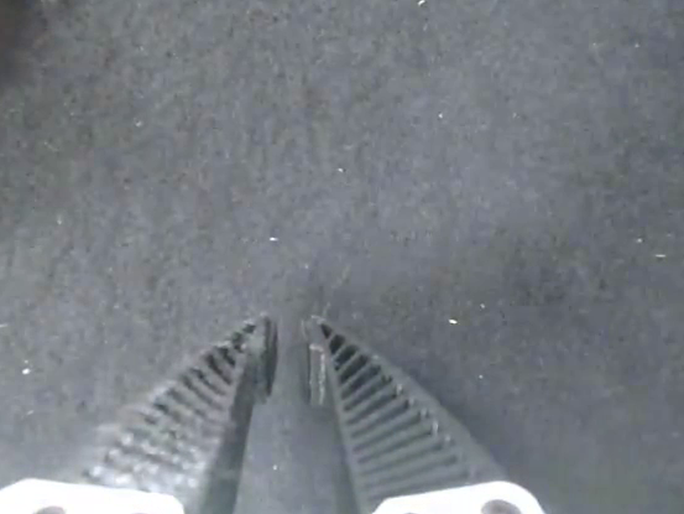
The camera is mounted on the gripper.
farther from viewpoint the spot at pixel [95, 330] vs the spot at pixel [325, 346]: spot at pixel [95, 330]
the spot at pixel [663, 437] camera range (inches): 5.5
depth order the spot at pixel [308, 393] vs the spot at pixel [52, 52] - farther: spot at pixel [52, 52]
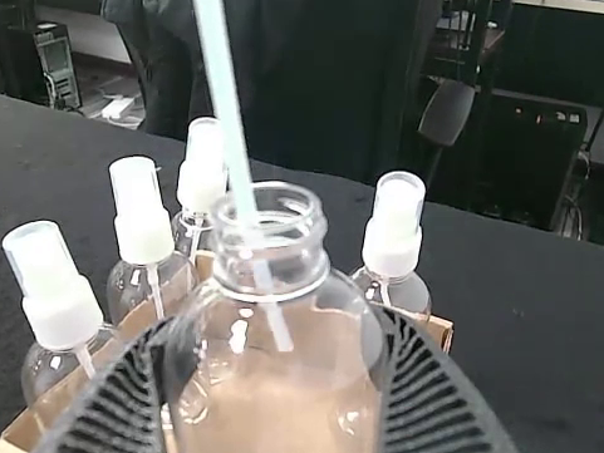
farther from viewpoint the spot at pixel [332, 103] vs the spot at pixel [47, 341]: spot at pixel [332, 103]
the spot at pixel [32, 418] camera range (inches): 8.7
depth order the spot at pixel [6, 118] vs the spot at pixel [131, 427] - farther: spot at pixel [6, 118]
